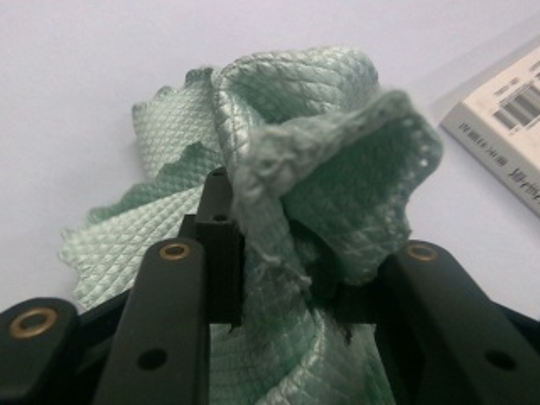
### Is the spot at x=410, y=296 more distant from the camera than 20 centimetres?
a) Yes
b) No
b) No

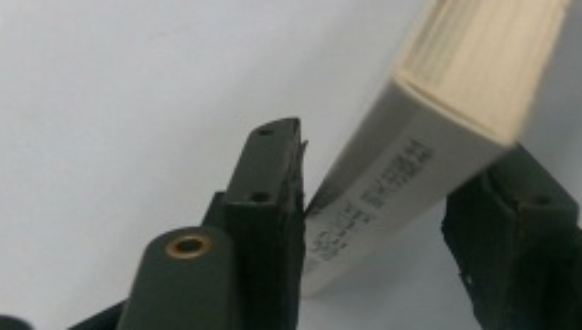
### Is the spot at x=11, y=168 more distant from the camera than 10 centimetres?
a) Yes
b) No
a) Yes

